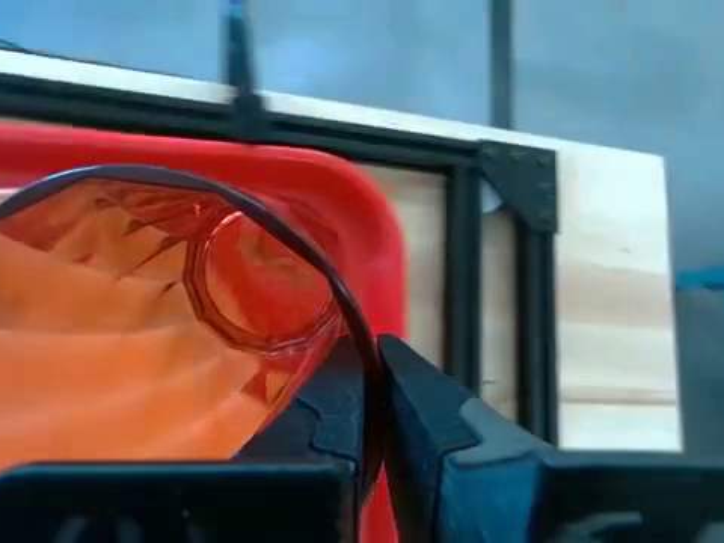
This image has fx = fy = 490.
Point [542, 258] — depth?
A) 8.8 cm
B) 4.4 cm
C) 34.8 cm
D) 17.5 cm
C) 34.8 cm
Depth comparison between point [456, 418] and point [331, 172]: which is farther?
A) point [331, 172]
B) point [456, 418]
A) point [331, 172]
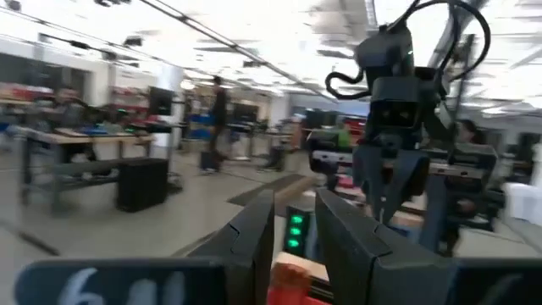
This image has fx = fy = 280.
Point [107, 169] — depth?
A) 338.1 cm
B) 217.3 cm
A) 338.1 cm
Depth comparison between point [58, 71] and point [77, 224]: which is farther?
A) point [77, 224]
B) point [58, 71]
B) point [58, 71]
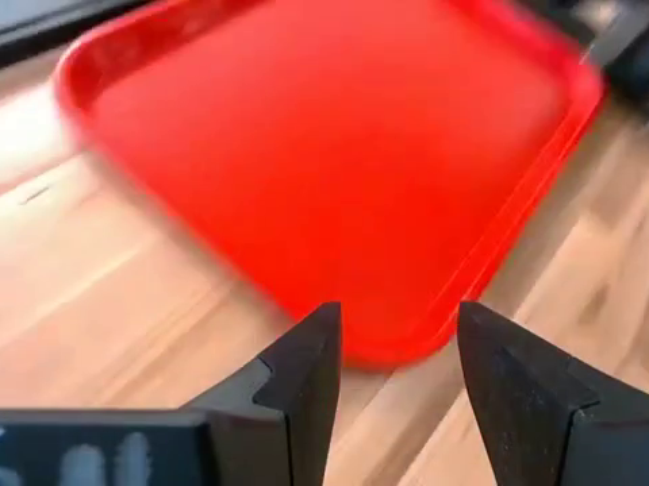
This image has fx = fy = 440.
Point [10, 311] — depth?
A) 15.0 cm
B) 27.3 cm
B) 27.3 cm
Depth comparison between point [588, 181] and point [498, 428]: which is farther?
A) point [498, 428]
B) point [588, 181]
B) point [588, 181]
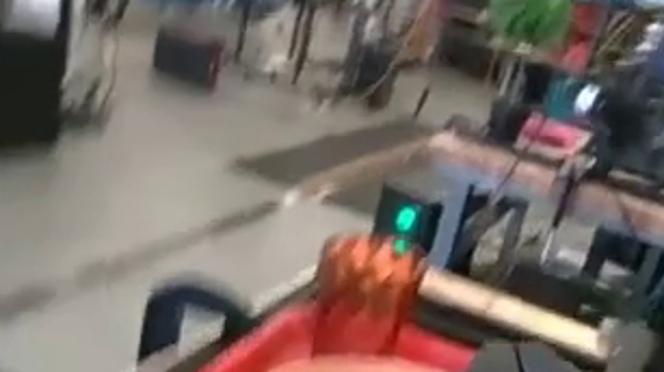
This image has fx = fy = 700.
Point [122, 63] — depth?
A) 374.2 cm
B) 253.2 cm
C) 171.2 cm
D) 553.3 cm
D) 553.3 cm
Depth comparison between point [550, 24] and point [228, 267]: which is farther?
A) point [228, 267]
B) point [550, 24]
A) point [228, 267]
